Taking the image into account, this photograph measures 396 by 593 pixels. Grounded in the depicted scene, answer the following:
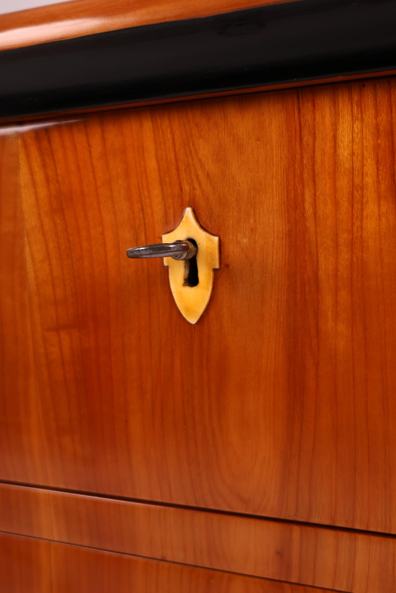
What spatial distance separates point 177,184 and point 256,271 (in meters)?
0.07

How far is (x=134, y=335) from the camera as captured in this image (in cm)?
27

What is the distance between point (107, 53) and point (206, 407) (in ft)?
0.65

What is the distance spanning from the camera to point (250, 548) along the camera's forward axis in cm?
26

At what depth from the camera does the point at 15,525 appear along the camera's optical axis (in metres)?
0.32

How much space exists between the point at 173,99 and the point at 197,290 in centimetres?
10

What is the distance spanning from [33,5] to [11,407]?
0.46 meters

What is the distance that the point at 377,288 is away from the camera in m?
0.23

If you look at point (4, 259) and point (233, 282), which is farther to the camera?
point (4, 259)

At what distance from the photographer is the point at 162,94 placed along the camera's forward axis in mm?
234

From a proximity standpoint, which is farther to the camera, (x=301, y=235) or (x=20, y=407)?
(x=20, y=407)

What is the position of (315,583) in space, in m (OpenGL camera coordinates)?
(0.07, -0.16, -0.25)

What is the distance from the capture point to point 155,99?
0.24 meters

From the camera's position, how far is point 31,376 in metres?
0.30

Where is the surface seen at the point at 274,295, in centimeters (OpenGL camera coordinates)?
(4, 0, -24)

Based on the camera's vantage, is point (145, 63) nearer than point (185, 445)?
Yes

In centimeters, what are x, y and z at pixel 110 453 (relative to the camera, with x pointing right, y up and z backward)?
(-6, -10, -29)

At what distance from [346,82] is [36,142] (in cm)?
18

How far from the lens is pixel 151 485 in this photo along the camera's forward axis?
279 millimetres

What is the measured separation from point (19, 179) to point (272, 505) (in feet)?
0.82

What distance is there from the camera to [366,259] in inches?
9.0
